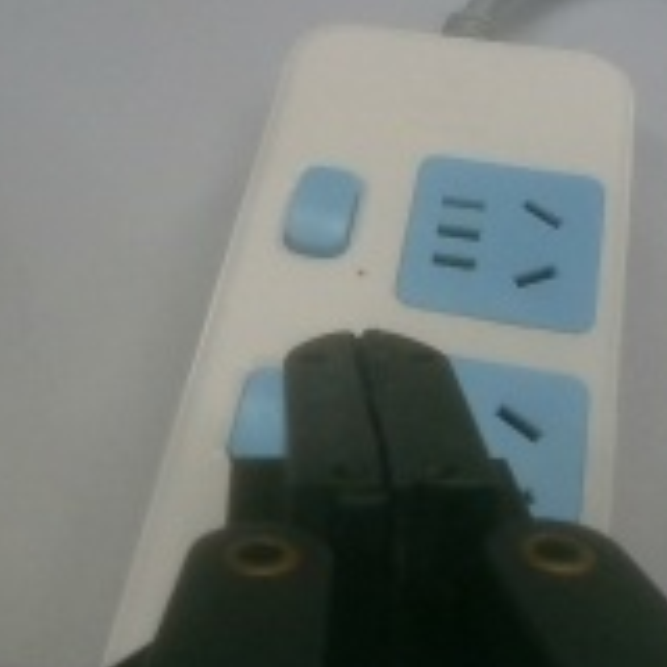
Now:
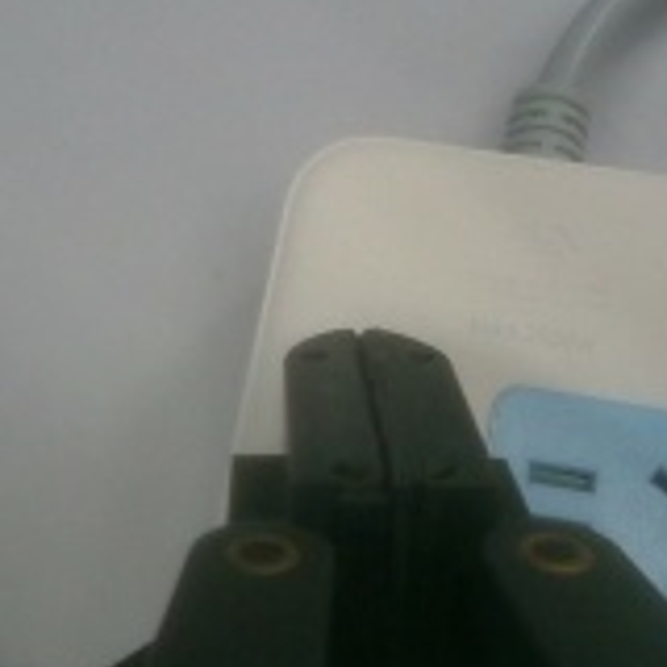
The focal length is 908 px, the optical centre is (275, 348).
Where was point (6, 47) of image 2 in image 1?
[92, 13]
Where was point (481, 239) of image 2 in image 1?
[417, 82]
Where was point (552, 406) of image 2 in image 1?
[461, 171]
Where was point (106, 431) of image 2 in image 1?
[153, 246]
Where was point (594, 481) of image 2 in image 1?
[488, 212]
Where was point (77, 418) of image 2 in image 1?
[132, 238]
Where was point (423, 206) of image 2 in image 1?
[379, 65]
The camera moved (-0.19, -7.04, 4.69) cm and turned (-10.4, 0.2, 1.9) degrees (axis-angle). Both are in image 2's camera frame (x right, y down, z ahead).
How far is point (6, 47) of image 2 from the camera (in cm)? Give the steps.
Match in image 1: (92, 13)
Lens distortion: small
With the camera's turn undone = (92, 13) rotated by (10.4, -0.2, -1.9) degrees = (57, -183)
Shift in y = -183 - 47 = -230 px
Pixels from centre = -183 - 348 = -531 px
Depth = (focal length · move down - pixels from centre · move ahead) / shift = (908 · (-7.04) - (-531) · 4.69) / (-230) = (-6392.32 - (-2490.39)) / (-230) = -3901.93 / (-230) = 17.0 cm
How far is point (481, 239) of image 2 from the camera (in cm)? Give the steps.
Match in image 1: (417, 82)
Lens distortion: small
With the camera's turn undone = (417, 82) rotated by (10.4, -0.2, -1.9) degrees = (412, -114)
Shift in y = -114 - 239 = -353 px
Pixels from centre = -114 - 348 = -462 px
Depth = (focal length · move down - pixels from centre · move ahead) / shift = (908 · (-7.04) - (-462) · 4.69) / (-353) = (-6392.32 - (-2166.78)) / (-353) = -4225.54 / (-353) = 12.0 cm
